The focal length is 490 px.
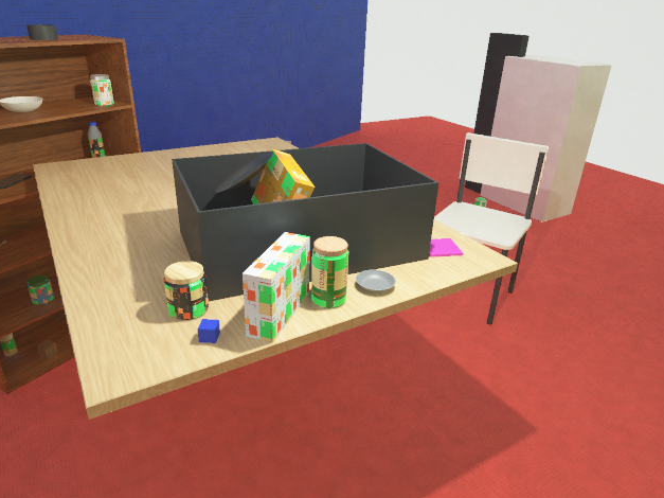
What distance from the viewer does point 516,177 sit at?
255.1 centimetres

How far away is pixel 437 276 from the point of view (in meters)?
1.253

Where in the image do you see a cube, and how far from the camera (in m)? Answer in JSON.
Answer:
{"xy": [209, 331], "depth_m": 0.965}

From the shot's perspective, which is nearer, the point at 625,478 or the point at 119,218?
the point at 119,218

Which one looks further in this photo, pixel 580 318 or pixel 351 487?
pixel 580 318

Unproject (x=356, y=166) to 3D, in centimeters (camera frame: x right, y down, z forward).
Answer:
(7.9, -26.5, 157.4)

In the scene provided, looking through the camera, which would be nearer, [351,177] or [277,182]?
[277,182]

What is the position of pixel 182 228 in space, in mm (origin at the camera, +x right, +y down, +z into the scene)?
(-414, -57, 1353)

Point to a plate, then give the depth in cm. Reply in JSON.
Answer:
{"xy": [245, 172], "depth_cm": 136.1}

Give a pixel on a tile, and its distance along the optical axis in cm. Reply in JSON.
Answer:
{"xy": [444, 248], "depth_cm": 138.0}

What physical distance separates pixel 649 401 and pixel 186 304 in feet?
6.593

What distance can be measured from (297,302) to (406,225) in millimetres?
362

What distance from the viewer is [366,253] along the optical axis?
1.239m

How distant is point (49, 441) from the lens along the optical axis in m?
1.770

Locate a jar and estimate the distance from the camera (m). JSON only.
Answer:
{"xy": [329, 271], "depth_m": 1.056}

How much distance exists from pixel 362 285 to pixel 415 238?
209mm

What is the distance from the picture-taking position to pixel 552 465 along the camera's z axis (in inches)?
68.85

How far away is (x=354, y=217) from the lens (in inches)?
46.28

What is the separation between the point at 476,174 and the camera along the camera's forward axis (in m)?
2.666

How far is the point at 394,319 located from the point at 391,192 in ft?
4.722

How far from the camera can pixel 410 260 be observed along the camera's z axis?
130.8 centimetres
